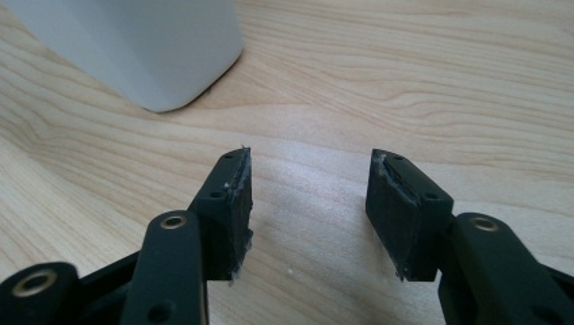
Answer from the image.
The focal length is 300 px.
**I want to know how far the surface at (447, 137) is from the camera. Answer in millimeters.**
Around 125 mm.

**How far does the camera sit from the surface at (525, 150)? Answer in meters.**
Around 0.118 m.

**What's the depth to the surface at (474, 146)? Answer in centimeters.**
Around 12.1 cm.

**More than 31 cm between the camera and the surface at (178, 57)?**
No.

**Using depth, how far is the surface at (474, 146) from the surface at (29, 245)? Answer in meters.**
Around 0.190 m.

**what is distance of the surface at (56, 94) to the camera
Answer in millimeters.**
Around 171 mm.

